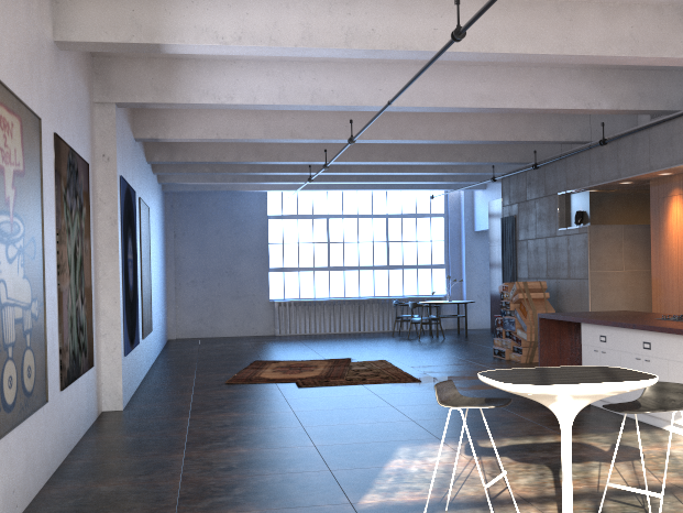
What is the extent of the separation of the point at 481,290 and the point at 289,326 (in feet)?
16.3

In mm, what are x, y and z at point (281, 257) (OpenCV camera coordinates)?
(-1503, 19, 24642)

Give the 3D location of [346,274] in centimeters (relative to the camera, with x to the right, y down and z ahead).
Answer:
(15, 47, 2485)

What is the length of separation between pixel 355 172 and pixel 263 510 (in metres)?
13.4

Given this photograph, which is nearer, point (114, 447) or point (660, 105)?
point (114, 447)

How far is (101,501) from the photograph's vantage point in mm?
6650

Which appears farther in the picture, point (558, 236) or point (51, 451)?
point (558, 236)

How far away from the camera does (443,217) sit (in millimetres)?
25215

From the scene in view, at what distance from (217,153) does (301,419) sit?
8.01 m

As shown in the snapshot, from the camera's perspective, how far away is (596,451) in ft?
25.3

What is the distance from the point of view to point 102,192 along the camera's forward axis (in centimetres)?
1127

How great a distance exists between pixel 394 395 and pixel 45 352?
524cm

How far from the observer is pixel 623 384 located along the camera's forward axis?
454 cm

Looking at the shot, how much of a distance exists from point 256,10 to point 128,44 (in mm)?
1123

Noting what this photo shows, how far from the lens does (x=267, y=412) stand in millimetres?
10680

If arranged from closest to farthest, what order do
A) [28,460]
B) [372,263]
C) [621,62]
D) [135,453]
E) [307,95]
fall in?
1. [28,460]
2. [135,453]
3. [621,62]
4. [307,95]
5. [372,263]

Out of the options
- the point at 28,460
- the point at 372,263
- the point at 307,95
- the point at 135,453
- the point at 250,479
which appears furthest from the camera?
the point at 372,263

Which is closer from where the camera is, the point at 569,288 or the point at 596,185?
the point at 596,185

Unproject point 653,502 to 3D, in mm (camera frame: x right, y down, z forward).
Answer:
(1972, 1554, 5983)

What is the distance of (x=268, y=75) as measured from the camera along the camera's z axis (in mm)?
11437

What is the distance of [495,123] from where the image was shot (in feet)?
48.5

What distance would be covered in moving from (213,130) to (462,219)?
11839mm

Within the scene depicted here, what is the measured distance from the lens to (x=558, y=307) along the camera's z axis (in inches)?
622
